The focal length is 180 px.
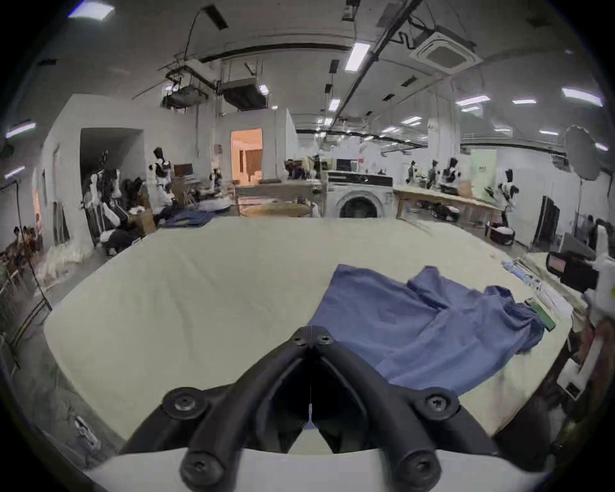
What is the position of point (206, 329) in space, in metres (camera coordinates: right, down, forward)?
(-0.195, 0.159, 0.294)

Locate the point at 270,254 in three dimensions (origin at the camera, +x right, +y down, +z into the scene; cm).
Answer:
(-12.5, 2.6, 59.8)

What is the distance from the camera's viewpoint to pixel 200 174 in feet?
16.201

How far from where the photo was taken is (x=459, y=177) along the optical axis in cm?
292.9

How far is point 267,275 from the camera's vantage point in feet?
1.572

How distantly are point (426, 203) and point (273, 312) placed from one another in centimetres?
541.9

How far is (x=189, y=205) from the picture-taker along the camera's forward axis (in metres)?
3.782

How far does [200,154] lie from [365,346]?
21.185 ft

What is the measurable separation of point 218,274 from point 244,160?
6.358m

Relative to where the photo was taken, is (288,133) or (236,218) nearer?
(236,218)

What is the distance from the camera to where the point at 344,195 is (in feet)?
4.706

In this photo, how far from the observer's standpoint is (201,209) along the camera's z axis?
11.181 feet

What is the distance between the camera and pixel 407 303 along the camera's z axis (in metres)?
0.354

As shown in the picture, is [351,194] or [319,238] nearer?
[319,238]

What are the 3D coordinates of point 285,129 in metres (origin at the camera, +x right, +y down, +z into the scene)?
(-0.759, -3.901, 5.269)

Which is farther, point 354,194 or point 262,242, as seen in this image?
point 354,194

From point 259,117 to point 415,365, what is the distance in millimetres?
6764

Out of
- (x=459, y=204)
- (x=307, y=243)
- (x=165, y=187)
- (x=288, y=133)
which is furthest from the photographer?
(x=288, y=133)

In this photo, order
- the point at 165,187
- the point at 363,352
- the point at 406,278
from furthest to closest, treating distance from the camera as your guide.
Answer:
the point at 165,187 > the point at 406,278 > the point at 363,352

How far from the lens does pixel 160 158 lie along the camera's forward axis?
2.440m

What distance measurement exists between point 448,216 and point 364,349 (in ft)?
14.813

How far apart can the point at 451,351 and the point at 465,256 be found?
57.3 centimetres

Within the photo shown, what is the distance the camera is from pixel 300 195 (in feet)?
5.140
